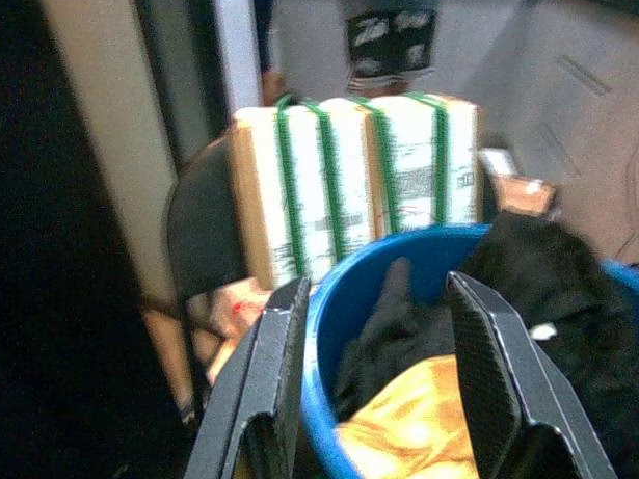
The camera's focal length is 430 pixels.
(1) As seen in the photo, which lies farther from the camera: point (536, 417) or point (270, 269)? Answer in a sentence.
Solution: Comparing point (270, 269) and point (536, 417), the more distant object is point (270, 269).
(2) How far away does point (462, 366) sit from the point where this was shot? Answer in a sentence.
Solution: The camera is separated from point (462, 366) by 9.6 cm.
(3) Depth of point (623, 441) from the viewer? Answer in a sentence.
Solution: Point (623, 441) sits 31.0 cm from the camera.
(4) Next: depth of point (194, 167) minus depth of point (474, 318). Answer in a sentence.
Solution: From the viewpoint, point (194, 167) is farther than point (474, 318) by approximately 39.1 cm.
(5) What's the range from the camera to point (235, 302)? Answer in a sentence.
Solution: From the lens, point (235, 302) is about 98.7 cm away.
